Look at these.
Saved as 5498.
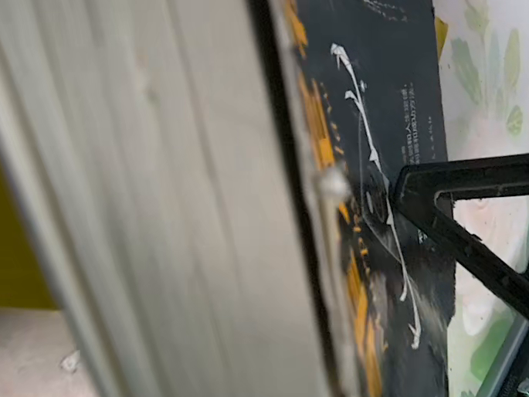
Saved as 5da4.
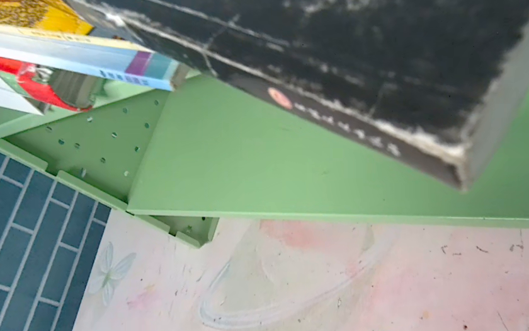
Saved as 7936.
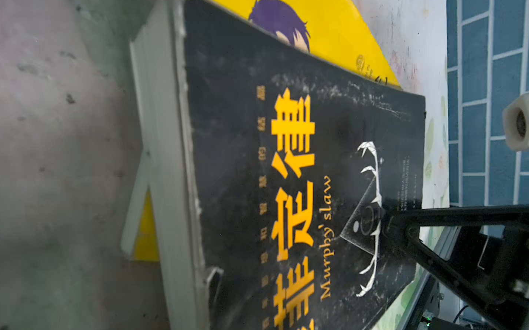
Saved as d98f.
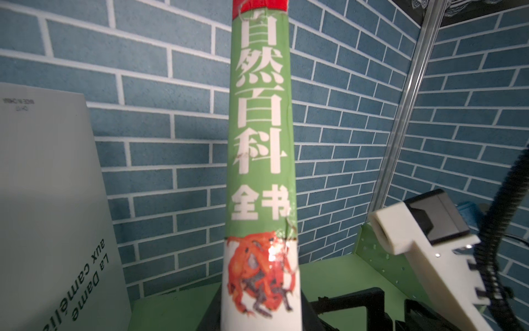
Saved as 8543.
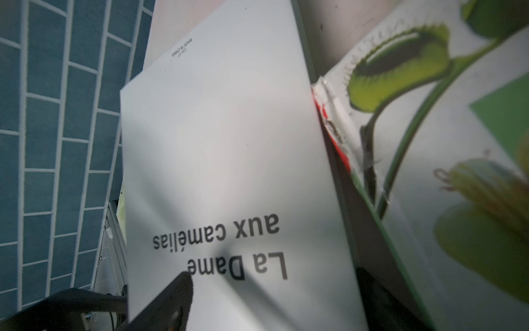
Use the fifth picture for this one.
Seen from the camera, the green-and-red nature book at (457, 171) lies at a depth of 0.06 m.
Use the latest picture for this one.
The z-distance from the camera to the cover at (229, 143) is 0.11 m.
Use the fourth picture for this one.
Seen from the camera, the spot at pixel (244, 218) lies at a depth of 0.06 m.
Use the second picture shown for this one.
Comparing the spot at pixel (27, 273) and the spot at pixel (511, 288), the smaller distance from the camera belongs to the spot at pixel (511, 288).
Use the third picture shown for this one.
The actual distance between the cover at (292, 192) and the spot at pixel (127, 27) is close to 0.08 m.
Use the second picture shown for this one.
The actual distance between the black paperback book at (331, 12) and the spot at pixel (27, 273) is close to 0.77 m.
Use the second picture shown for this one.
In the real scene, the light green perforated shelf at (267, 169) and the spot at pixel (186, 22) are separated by 0.24 m, point to point.
